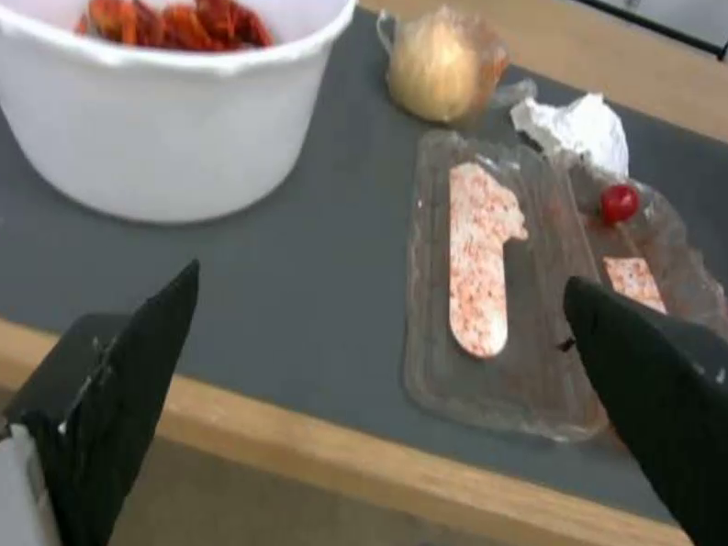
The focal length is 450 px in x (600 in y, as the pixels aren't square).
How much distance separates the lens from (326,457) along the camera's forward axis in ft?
0.705

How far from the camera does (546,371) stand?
0.907 feet

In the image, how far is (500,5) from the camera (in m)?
0.632

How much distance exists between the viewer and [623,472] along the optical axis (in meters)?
0.250

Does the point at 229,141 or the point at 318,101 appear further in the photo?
the point at 318,101

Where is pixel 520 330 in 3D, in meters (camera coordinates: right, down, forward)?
(0.101, 0.028, 0.290)

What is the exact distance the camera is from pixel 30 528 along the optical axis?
0.058 m

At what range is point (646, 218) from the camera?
14.68 inches

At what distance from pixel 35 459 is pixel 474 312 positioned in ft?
0.820

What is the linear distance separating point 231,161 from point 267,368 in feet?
0.286

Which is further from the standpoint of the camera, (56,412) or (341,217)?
(341,217)

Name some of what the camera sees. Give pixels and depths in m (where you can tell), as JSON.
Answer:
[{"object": "clear two-part tray", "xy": [511, 284]}, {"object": "crumpled tissue", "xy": [580, 128], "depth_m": 0.423}]

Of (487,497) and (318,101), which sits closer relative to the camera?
(487,497)

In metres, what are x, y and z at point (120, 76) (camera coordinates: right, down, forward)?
(-0.104, -0.063, 0.187)

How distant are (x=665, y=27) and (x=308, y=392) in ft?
11.062

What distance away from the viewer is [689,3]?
8.988ft

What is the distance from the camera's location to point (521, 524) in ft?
0.731

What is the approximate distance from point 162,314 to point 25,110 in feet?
0.593
